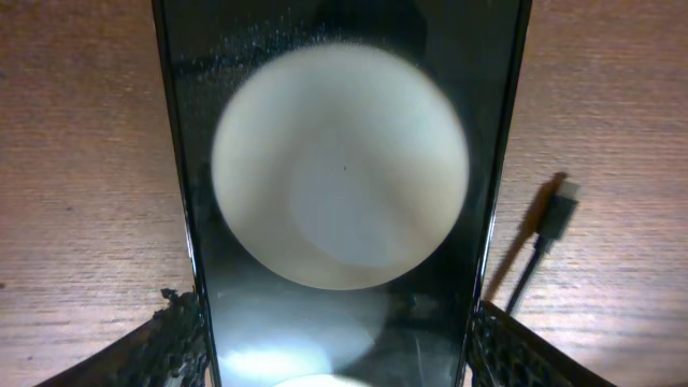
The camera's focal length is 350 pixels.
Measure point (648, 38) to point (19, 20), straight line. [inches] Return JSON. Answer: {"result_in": 9.0}
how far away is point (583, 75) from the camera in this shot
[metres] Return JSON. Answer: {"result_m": 0.133}
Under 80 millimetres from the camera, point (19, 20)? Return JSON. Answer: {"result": false}
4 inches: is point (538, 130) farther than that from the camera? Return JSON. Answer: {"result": true}
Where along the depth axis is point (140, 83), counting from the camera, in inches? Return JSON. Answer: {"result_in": 5.2}
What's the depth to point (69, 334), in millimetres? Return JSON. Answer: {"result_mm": 172}
